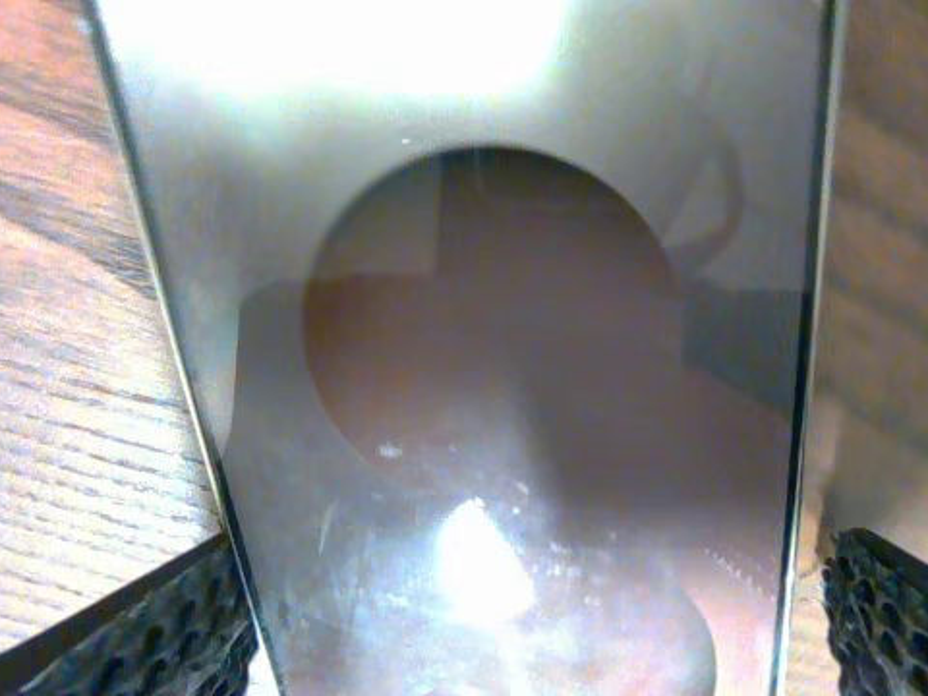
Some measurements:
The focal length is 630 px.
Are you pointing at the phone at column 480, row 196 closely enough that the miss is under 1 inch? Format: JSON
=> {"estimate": false}
